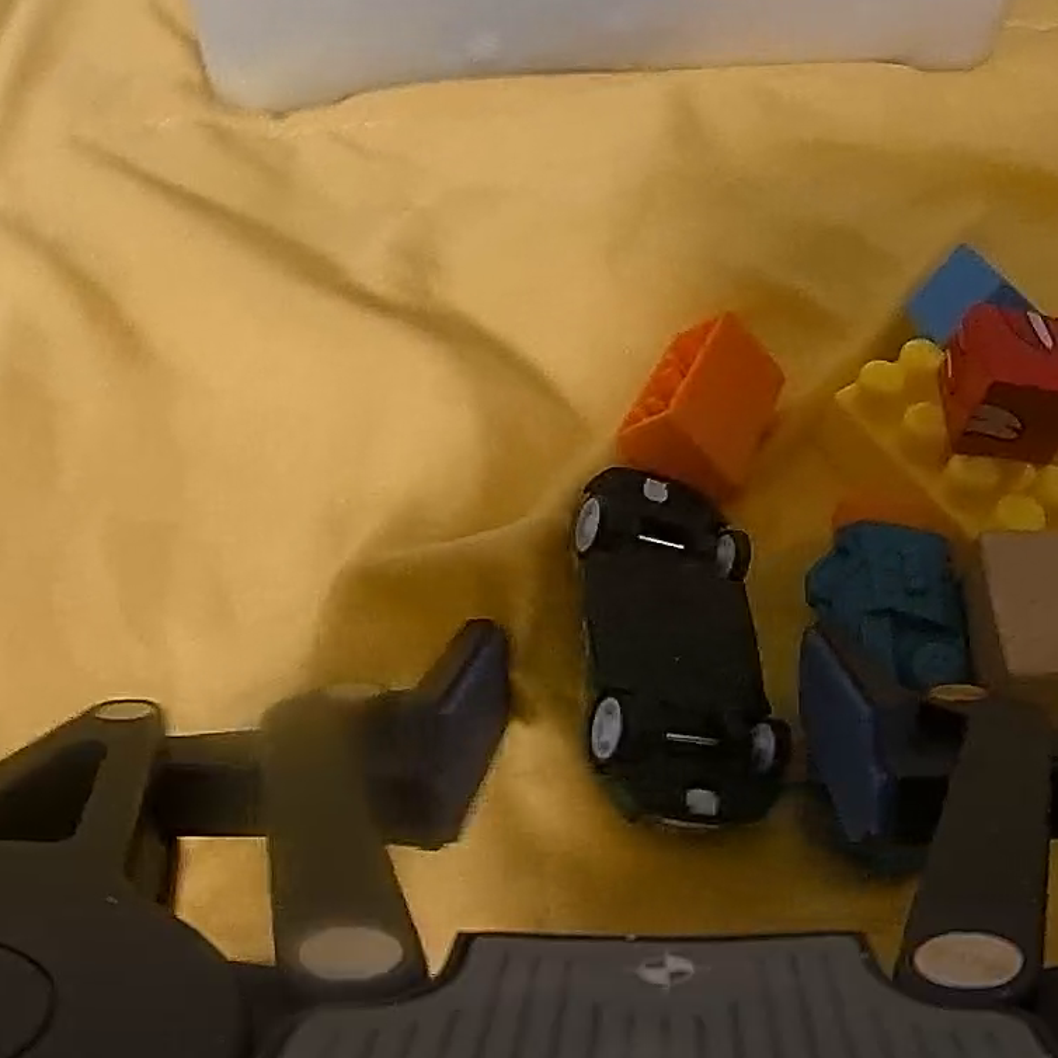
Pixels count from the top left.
Which way the black toy car moves to reach the yellow cloth at (13, 383), left or right in the image: left.
Vertical direction of the black toy car from the yellow cloth at (13, 383) in the frame: down
